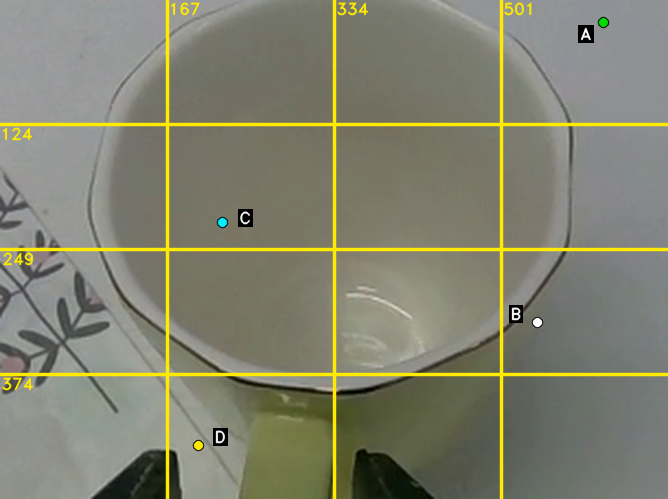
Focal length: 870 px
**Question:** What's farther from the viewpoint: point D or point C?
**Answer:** Point D.

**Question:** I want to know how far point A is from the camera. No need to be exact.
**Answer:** 12 in.

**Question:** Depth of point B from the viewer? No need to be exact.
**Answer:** 10 in.

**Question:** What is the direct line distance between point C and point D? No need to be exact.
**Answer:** 3 in.

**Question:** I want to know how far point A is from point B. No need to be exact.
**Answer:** 4 in.

